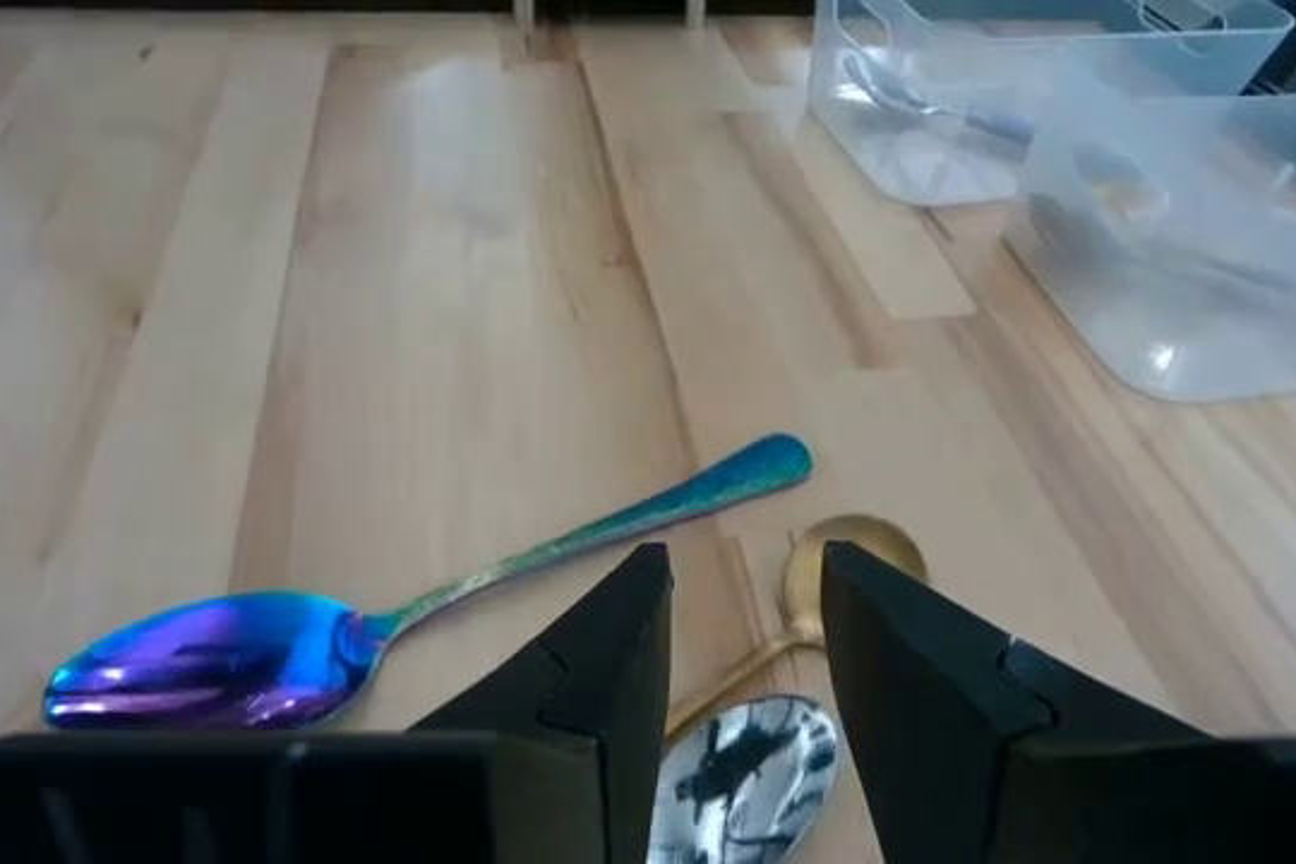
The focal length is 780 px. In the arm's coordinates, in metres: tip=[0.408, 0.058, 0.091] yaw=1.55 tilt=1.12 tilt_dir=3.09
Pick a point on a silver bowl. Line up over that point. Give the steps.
Silver bowl: at (747, 766)
Going straight down, the gripper lands at: (698, 803)
Error right in the picture: about 0.011 m
Error up in the picture: about 0.008 m
Picture right, in the arm's axes = (cos(yaw), sin(yaw)) = (cos(1.55), sin(1.55)) = (0.021, 1.000)
Picture up, in the arm's axes = (-sin(yaw), cos(yaw)) = (-1.000, 0.021)
Move = error right * picture right + error up * picture up = 0.011 * (0.021, 1.000) + 0.008 * (-1.000, 0.021) = (-0.008, 0.011) m
New position = tip + move = (0.408, 0.058) + (-0.008, 0.011) = (0.400, 0.069) m
Length of the move = sqrt((-0.008)^2 + 0.011^2) = 0.014 m
Lined up before moving (within 0.02 m)? 0.014 < 0.02, so yes
